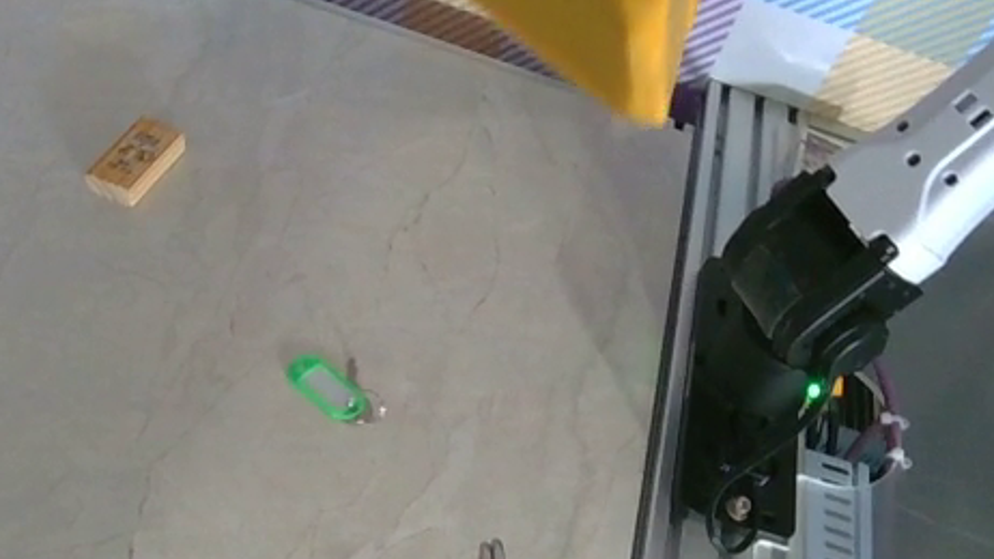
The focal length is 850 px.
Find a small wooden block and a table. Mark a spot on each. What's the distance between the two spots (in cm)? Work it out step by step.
Small wooden block: pixel (136, 160), depth ≈ 50.7 cm
Table: pixel (78, 476), depth ≈ 40.7 cm
Gap in the image plane ≈ 18.1 cm
Depth gap = 50.7 − 40.7 = 10.0 cm
Straight-line distance = √(gap in the image plane² + depth gap²) = √(18.1² + 10.0²) = 20.7 cm
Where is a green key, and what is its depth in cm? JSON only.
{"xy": [330, 388], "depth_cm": 46.2}
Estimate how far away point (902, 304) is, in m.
0.40
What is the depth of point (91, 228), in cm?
48.8
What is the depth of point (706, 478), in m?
0.47
